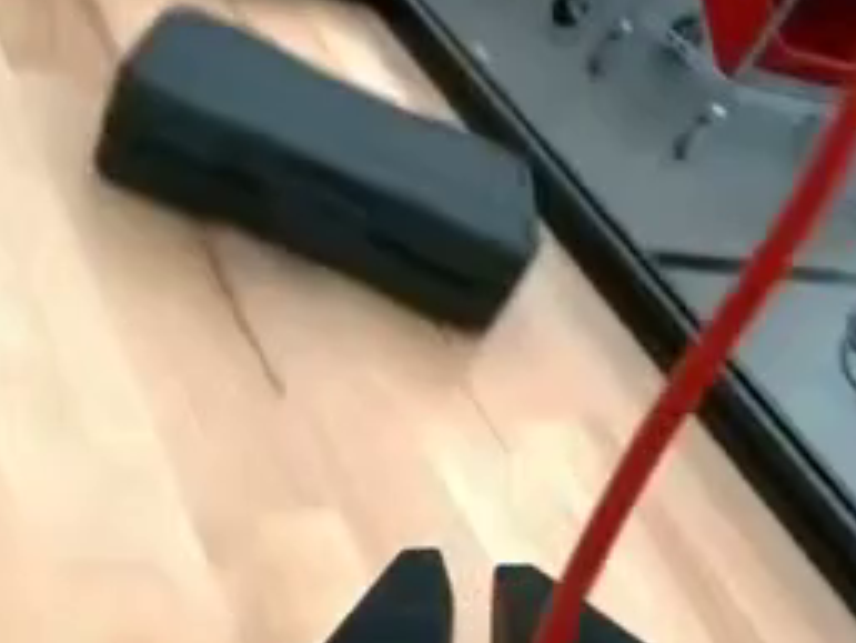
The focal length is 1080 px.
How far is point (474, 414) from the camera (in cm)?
36.8
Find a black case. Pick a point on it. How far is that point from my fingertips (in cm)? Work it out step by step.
Where the fingertips would meet: at (476, 603), depth ≈ 10.9 cm
Black case: at (244, 134), depth ≈ 36.4 cm
Ahead = object depth − fingertip depth = 36.4 − 10.9 = 25.5 cm
Right of the fingertips ≈ -5.3 cm
Down from the fingertips ≈ -11.5 cm
Distance = √(ahead² + right² + down²) = √(25.5² + (-5.3)² + (-11.5)²) = 28.5 cm
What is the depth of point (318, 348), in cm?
35.8
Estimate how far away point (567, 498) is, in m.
0.36
